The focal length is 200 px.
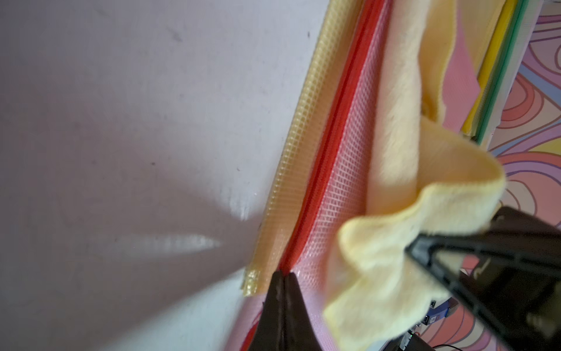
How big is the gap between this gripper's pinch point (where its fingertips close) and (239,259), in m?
0.02

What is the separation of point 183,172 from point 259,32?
5.1 cm

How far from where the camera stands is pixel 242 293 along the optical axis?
10.3 centimetres

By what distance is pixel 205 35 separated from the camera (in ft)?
0.19

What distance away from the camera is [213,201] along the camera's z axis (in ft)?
0.26

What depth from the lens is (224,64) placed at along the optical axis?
0.206 feet

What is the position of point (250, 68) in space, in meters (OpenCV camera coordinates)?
(-0.010, -0.034, 0.068)

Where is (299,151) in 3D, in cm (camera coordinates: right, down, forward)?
(0.9, -0.9, 9.1)

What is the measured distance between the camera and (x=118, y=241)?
62 millimetres

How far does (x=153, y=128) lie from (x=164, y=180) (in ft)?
0.05

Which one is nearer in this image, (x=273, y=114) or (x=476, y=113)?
(x=273, y=114)

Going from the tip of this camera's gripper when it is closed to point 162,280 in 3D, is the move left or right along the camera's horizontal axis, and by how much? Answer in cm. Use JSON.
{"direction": "left", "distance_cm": 4.5}

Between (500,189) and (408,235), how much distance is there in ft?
0.16

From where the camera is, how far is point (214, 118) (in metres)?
0.07

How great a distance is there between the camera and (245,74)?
0.07 m

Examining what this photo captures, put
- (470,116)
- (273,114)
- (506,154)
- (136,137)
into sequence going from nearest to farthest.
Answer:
(136,137)
(273,114)
(470,116)
(506,154)

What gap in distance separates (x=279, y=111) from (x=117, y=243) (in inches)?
2.75

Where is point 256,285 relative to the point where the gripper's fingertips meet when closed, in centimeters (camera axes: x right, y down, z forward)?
(-1.3, 0.7, 1.1)

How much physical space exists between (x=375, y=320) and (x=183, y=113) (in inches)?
6.49

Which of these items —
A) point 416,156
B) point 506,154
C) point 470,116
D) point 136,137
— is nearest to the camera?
point 136,137

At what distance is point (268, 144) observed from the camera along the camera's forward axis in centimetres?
8.3

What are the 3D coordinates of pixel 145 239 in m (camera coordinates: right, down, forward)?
(-0.046, 0.021, 0.067)

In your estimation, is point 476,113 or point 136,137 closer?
point 136,137

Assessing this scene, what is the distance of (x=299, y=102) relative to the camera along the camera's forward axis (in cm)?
8.2

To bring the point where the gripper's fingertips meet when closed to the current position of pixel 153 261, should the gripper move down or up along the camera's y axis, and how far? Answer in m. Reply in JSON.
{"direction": "up", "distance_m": 0.020}

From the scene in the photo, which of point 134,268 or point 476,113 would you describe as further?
point 476,113
